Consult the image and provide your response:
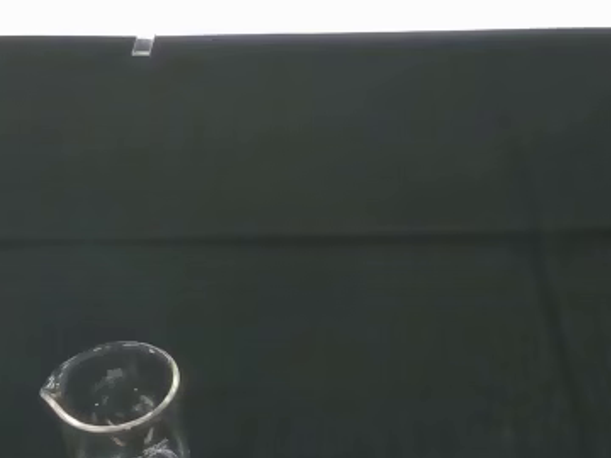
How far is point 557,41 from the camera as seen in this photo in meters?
1.081

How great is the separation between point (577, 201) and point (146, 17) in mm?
542

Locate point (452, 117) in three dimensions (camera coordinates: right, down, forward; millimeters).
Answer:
(136, -103, 965)

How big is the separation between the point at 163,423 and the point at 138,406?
0.148 ft

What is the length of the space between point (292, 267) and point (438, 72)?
335 mm

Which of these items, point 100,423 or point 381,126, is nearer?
point 100,423

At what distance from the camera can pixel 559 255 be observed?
79.7 cm

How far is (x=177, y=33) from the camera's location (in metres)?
1.121

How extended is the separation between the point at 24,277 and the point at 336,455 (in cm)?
29.3

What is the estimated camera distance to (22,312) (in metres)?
0.760

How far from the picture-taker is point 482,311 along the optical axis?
747mm

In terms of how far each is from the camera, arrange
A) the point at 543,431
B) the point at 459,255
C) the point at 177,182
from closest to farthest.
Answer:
1. the point at 543,431
2. the point at 459,255
3. the point at 177,182

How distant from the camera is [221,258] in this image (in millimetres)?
804

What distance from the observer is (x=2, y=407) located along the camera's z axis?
0.684 meters

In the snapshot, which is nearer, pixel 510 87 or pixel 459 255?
pixel 459 255

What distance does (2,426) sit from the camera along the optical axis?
2.200 feet

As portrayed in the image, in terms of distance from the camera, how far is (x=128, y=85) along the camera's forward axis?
1022 mm

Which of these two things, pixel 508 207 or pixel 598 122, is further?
pixel 598 122

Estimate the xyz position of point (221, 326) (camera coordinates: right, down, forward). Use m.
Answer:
(-0.060, 0.070, 0.742)

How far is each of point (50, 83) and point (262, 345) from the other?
0.430m

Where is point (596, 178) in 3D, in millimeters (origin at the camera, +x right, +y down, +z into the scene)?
(249, -43, 879)

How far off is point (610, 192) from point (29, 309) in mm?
473

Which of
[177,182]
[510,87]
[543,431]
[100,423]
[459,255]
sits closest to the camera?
[100,423]
